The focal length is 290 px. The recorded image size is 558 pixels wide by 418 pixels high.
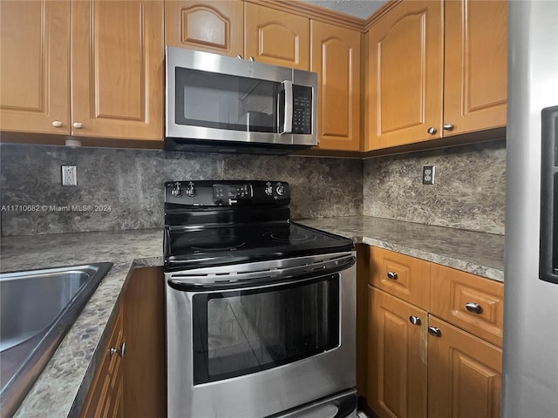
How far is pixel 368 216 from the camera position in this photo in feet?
6.89

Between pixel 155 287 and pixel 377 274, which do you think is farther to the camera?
pixel 377 274

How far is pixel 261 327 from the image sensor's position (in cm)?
113

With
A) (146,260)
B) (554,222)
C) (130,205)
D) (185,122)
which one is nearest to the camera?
(554,222)

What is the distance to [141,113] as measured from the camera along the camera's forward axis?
129 cm

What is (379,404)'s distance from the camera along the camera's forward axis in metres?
1.35

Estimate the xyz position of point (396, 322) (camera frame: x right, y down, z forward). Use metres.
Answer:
(0.50, 0.49, 1.24)

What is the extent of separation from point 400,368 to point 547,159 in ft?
3.27

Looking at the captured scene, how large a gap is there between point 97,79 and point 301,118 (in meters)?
0.91

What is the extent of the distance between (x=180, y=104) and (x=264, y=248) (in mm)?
716

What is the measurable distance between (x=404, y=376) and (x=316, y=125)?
1214 mm

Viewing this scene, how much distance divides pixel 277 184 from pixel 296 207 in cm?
29

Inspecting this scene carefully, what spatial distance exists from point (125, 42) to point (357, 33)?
1255mm

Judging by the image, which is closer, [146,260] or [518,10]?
[518,10]

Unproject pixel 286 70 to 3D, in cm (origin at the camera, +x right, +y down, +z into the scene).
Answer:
(4, -67, 142)

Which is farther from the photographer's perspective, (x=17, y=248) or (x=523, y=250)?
(x=17, y=248)

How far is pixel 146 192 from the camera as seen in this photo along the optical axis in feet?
5.24

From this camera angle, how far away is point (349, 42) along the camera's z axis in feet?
5.54

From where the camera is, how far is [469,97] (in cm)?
118

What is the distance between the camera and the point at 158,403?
1102 mm

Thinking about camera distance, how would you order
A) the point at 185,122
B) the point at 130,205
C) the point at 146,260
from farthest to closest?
the point at 130,205 → the point at 185,122 → the point at 146,260

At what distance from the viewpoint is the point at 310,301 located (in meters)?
1.22

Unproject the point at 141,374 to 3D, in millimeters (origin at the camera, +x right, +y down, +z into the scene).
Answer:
(-505, 607, 1071)
